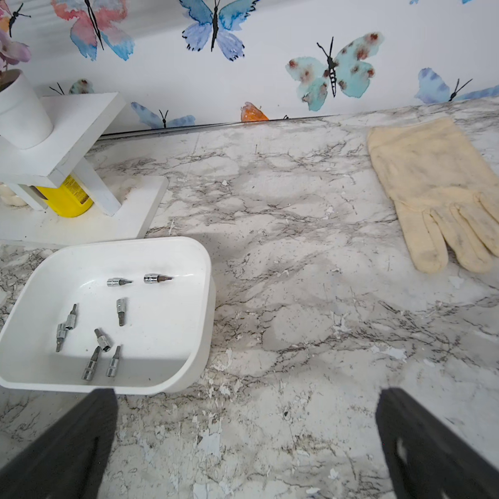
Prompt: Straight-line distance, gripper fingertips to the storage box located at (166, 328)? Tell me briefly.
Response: About 27.1 centimeters.

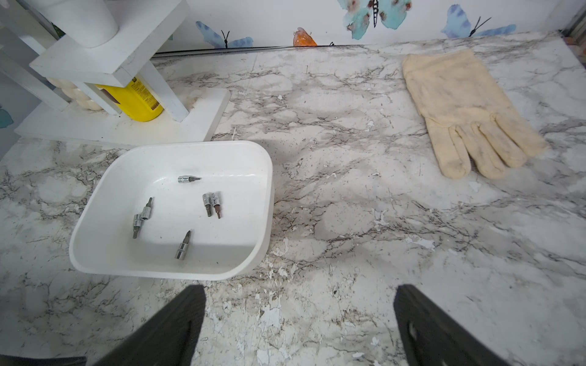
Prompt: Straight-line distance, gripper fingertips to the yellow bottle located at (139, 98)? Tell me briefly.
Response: About 41.1 centimeters.

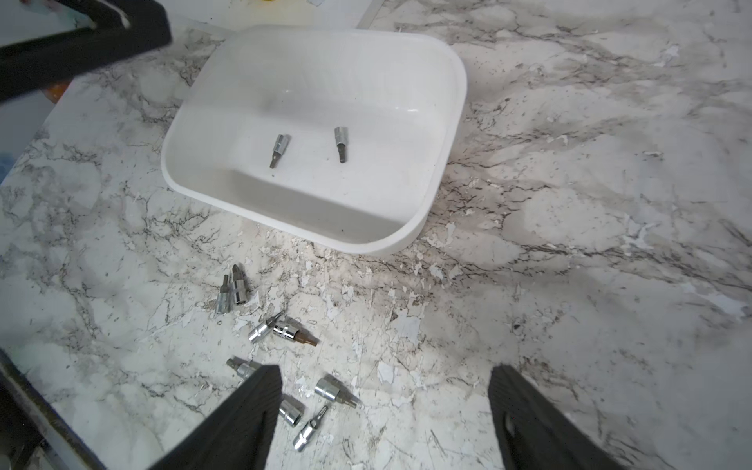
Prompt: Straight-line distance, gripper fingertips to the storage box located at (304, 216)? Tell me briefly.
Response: About 18.3 centimeters.

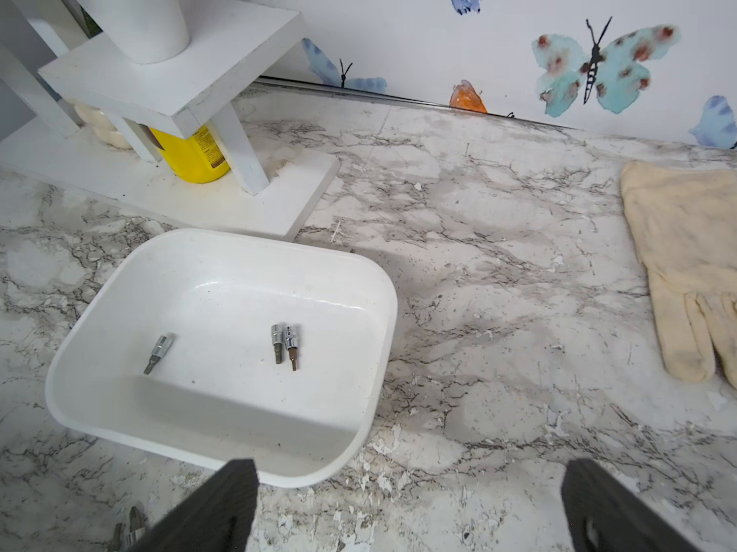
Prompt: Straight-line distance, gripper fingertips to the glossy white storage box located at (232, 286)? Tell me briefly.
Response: About 30.1 centimeters.

